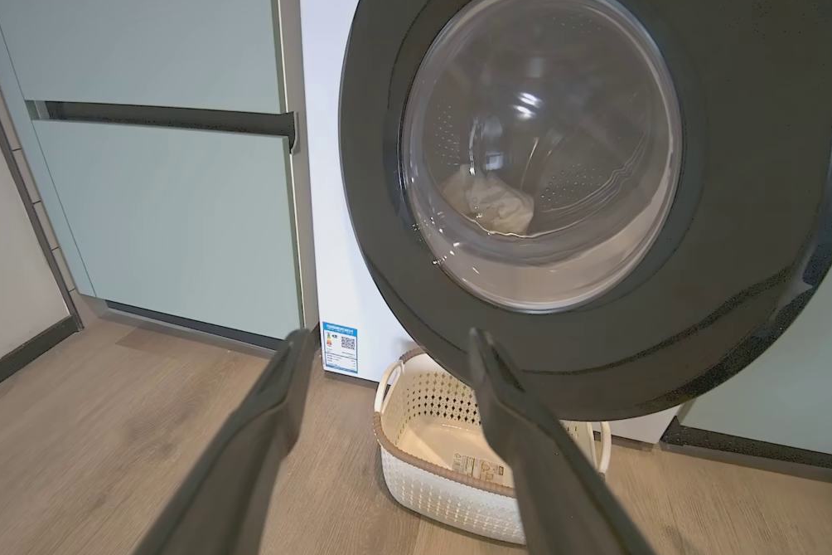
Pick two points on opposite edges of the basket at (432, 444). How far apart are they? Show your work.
Real size ≈ 25.5 cm
Edges: (393, 363), (475, 532)
Size in the image = √((475 − 393)² + (532 − 363)²) = 188 px
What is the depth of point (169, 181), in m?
0.666
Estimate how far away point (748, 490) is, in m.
0.619
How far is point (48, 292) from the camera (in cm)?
89.7
